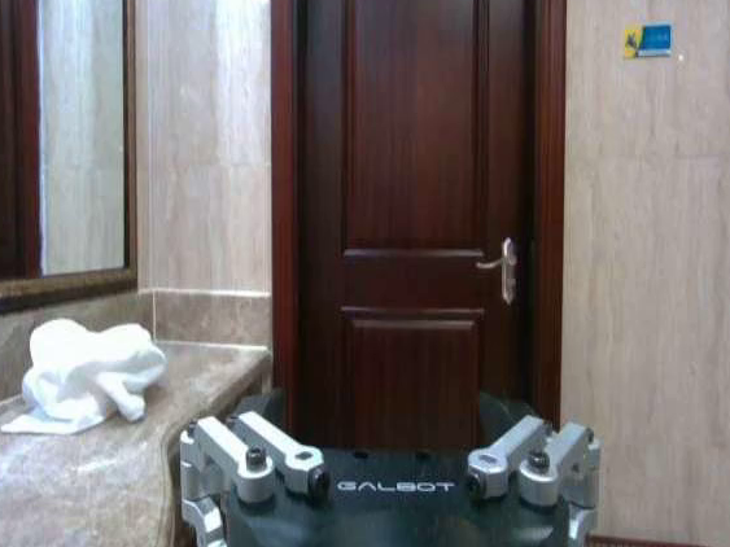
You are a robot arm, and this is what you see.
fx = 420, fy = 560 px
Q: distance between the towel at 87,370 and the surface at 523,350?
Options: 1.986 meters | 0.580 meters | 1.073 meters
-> 1.073 meters
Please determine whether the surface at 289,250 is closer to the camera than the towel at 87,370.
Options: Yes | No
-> No
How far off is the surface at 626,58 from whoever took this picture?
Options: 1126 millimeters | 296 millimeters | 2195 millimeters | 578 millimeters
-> 1126 millimeters
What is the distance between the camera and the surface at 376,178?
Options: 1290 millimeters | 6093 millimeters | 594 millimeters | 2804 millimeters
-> 1290 millimeters
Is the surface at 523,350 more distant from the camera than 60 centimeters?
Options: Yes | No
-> Yes
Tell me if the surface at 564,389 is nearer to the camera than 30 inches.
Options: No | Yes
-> No
